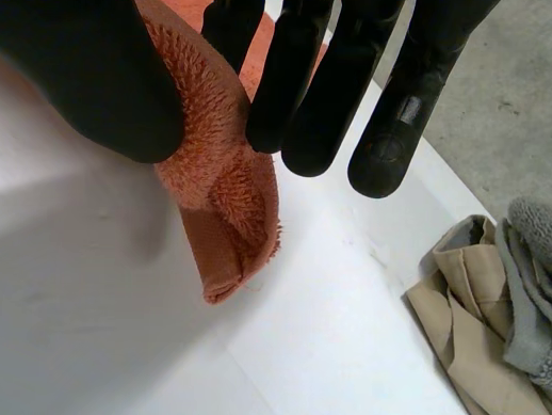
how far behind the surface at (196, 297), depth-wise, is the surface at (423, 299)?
about 11.5 centimeters

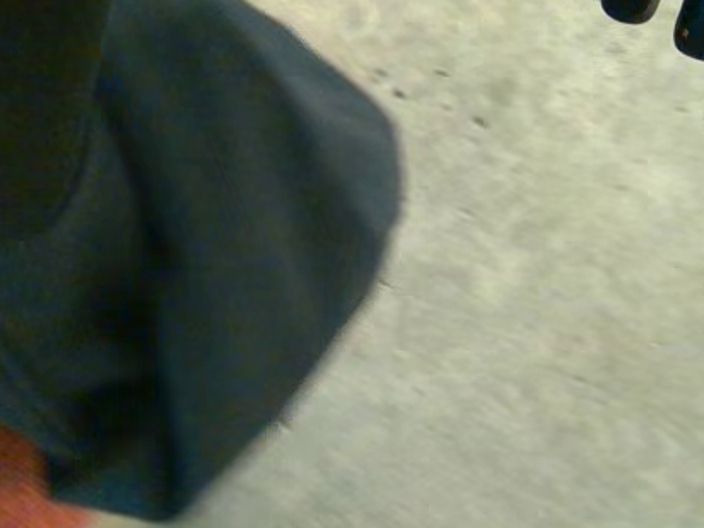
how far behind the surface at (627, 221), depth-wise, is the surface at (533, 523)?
about 9.8 centimeters

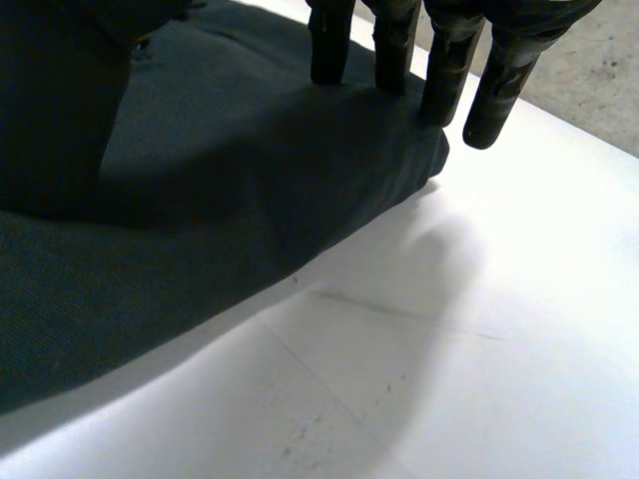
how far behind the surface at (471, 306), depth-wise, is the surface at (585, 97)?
about 32.4 centimeters

